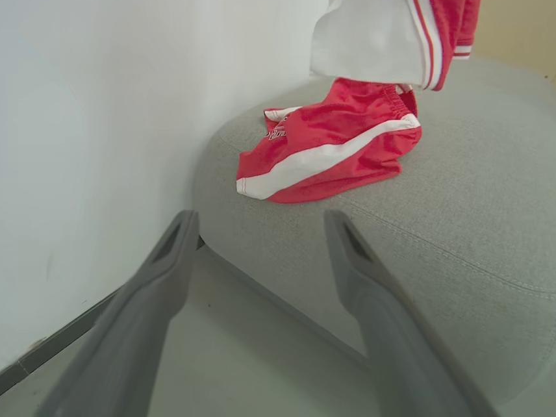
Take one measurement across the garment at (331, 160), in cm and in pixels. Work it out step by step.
Physical span ≈ 12.9 cm
Endpoints: (313, 104), (341, 192)
Apparent span = √((341 − 313)² + (192 − 104)²) = 92 px
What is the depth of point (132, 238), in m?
0.581
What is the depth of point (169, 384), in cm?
52.7
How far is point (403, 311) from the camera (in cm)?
6.6
